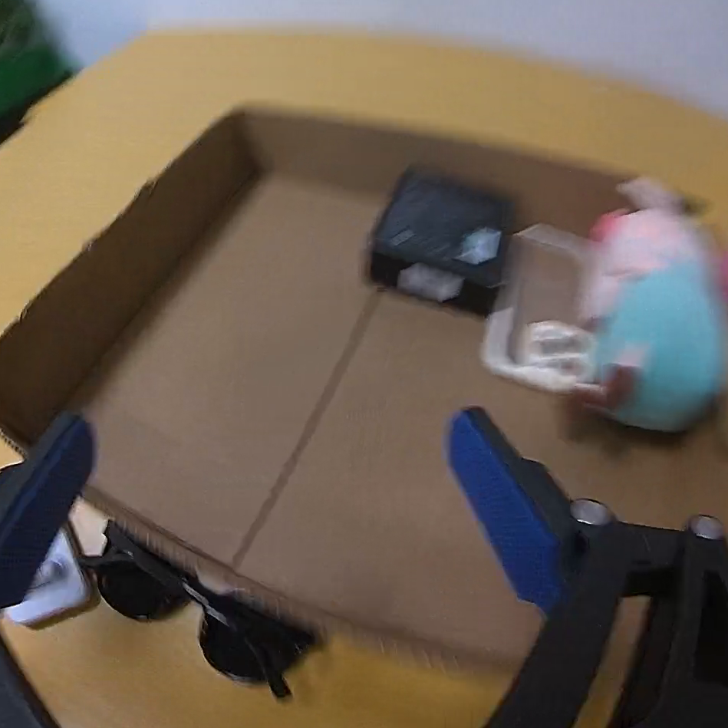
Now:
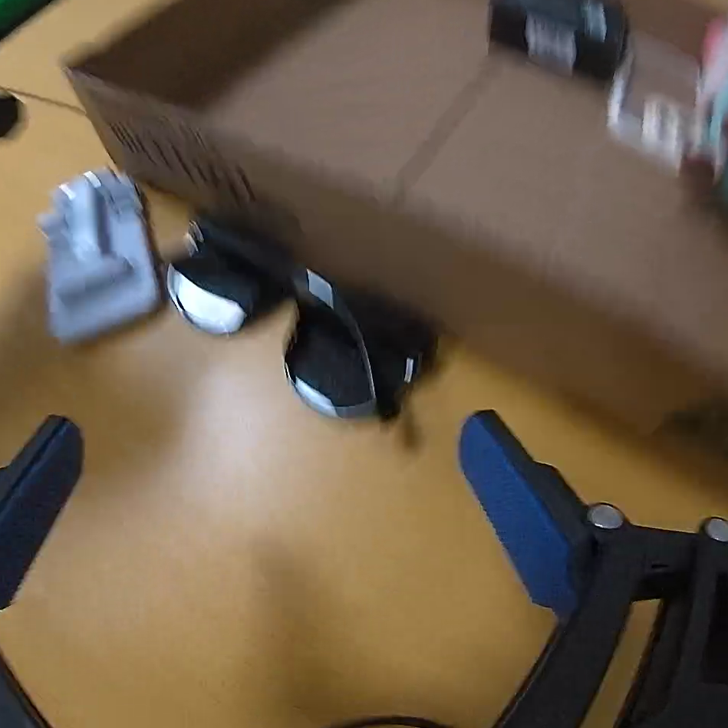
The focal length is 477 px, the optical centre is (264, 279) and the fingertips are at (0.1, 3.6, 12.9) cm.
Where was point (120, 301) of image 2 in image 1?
[52, 593]
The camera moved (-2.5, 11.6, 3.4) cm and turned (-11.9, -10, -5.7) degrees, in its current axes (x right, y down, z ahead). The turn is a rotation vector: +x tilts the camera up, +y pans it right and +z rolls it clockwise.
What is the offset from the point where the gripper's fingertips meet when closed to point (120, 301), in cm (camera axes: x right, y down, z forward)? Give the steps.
Match in image 1: (52, 593)
Lens distortion: too large to triangulate
Depth ≈ 24.6 cm
Right of the camera ≈ -7.7 cm
Down from the camera ≈ 1.1 cm
From the fingertips = (right, down, depth) - fingertips = (-7.7, 1.1, 24.6) - (0.1, 3.6, 12.9) = (-7.8, -2.5, 11.7) cm
Is that point where the fingertips would close? no
